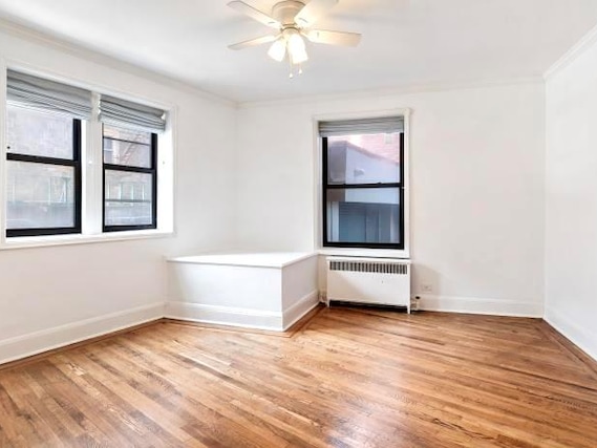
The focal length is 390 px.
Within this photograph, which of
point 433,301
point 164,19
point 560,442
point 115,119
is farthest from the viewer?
point 433,301

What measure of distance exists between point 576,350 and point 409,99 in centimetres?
285

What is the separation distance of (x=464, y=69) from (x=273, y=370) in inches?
128

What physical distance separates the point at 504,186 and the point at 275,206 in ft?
8.44

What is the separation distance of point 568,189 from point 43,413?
4.17 metres

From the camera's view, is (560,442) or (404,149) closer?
(560,442)

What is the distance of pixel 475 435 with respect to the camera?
191 cm

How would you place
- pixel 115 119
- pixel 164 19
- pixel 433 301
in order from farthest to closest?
pixel 433 301, pixel 115 119, pixel 164 19

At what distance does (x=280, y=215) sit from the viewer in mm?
4828

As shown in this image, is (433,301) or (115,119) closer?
(115,119)

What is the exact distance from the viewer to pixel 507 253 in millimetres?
3991

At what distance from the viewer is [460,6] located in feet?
8.30

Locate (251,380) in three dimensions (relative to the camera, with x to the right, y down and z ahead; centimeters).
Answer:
(-31, 103, 253)

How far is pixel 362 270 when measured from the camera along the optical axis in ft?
14.1

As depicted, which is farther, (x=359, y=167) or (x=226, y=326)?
(x=359, y=167)

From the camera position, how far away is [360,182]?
4.65m

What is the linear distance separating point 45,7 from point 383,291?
12.4 feet

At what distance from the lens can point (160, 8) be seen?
2563 mm

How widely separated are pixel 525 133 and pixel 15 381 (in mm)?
4771

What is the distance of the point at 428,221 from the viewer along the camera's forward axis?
426 centimetres

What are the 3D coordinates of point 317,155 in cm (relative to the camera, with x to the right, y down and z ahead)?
(23, -83, 468)

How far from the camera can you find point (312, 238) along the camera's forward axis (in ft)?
15.3

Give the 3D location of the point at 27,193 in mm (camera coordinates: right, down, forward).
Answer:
(-2169, -244, 3081)
